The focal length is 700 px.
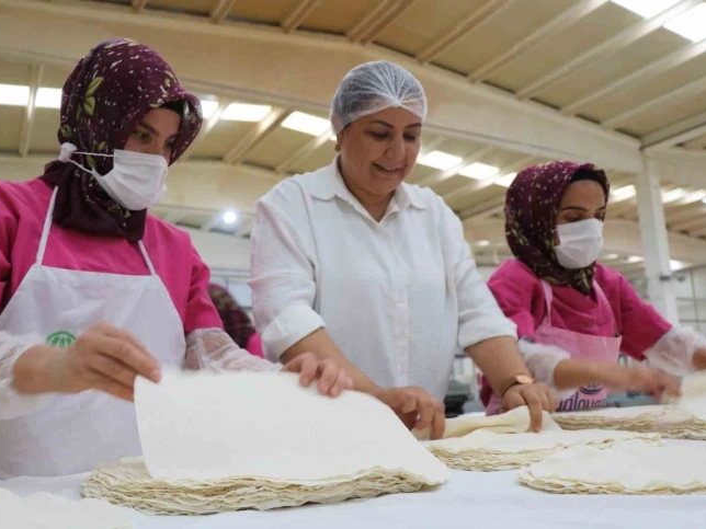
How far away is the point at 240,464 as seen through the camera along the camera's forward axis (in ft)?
2.93

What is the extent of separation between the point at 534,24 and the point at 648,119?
2828mm

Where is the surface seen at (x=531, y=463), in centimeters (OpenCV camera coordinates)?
(27, 30, 105)

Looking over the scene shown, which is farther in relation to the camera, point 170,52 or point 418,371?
point 170,52

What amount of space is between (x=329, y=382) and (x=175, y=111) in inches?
27.9

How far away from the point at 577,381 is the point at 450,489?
2.88 feet

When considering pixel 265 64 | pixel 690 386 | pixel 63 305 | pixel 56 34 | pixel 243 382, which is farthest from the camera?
pixel 265 64

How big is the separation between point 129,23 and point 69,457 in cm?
470

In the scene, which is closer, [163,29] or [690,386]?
[690,386]

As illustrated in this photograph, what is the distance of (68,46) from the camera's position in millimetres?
4989

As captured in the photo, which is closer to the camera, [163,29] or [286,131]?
[163,29]

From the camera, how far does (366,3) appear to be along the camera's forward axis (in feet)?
18.3

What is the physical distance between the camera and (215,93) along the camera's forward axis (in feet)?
18.6

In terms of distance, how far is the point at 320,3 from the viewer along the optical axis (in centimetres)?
553

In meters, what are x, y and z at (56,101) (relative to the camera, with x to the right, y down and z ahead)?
(-2.70, -1.49, 6.35)

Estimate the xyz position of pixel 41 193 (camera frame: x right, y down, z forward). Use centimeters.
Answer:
(-62, -14, 138)

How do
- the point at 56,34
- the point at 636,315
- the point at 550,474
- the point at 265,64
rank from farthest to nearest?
the point at 265,64 → the point at 56,34 → the point at 636,315 → the point at 550,474

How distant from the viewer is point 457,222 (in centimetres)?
194

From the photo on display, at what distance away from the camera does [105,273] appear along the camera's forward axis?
137cm

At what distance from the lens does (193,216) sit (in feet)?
36.0

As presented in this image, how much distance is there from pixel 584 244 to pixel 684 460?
1224mm

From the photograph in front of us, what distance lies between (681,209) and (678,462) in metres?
11.0

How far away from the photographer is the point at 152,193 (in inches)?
57.0
